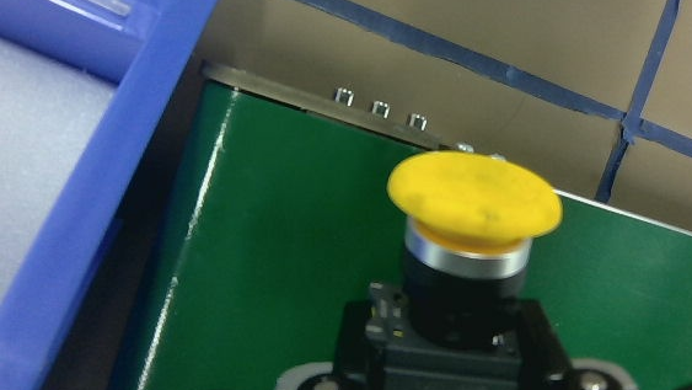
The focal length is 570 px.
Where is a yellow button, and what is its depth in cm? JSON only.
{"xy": [473, 203], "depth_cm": 13.9}
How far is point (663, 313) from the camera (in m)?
0.243
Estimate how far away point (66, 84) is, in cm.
19.7
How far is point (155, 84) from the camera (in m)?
0.156
